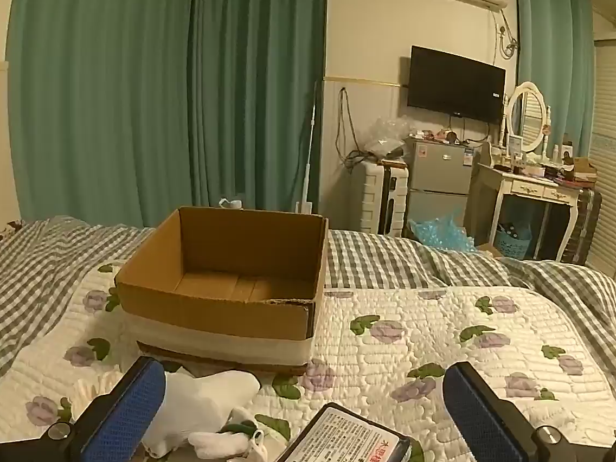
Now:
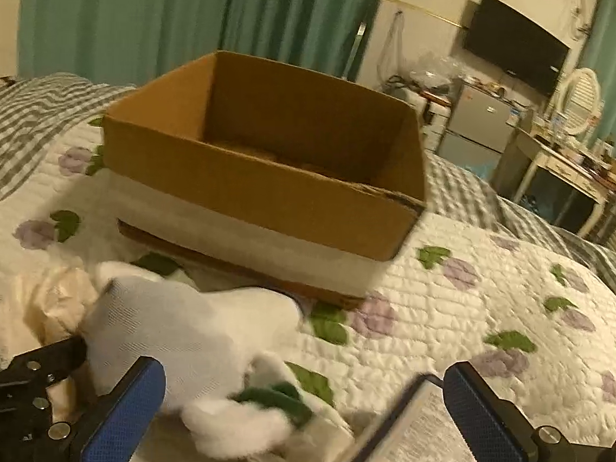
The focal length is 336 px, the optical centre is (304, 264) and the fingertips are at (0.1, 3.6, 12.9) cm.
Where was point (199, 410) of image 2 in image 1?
[195, 435]
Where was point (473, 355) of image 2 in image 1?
[396, 388]
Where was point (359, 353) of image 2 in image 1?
[310, 402]
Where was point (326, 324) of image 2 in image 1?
[283, 387]
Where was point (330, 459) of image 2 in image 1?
[272, 456]
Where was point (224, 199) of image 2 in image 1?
[198, 322]
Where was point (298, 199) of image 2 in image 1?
[239, 316]
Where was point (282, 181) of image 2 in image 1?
[227, 308]
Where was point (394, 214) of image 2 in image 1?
[296, 312]
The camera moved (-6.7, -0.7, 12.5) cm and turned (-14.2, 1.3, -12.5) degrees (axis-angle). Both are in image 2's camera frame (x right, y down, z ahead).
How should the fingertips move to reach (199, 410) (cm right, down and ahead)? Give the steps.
In image 1: (195, 435)
Lens distortion: too large to triangulate
Depth by eye: about 12.5 cm
Right of the camera: about -4.4 cm
Down from the camera: about 6.1 cm
Offset = (right, down, depth) - fingertips = (-4.4, 6.1, 12.5) - (0.1, 3.6, 12.9) = (-4.5, 2.5, -0.4) cm
Would the fingertips close on that exact spot? no
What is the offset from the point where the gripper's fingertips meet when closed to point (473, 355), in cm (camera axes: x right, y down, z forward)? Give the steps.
In image 1: (396, 388)
Lens distortion: too large to triangulate
Depth by eye: about 24.1 cm
Right of the camera: about 13.7 cm
Down from the camera: about 7.4 cm
Offset = (right, down, depth) - fingertips = (13.7, 7.4, 24.1) - (0.1, 3.6, 12.9) = (13.6, 3.8, 11.2) cm
Would the fingertips close on that exact spot? no
